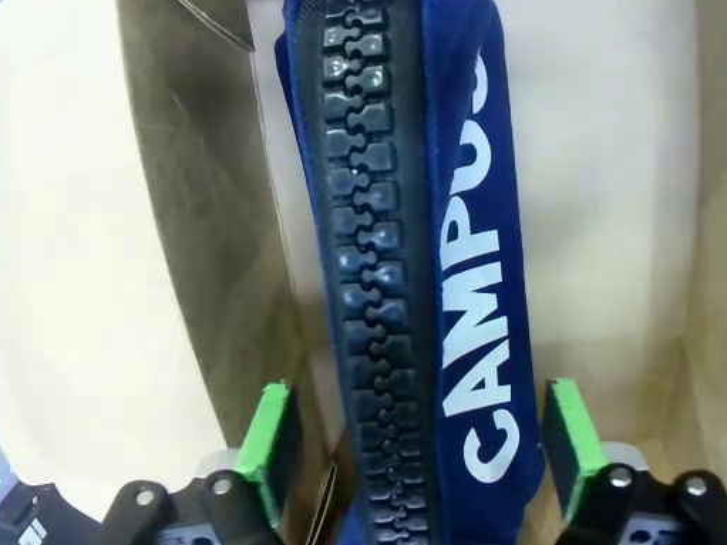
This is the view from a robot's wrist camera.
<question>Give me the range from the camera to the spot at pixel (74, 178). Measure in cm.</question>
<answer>13.8</answer>
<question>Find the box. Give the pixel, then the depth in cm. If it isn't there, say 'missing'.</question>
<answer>(128, 275), 14.4 cm</answer>
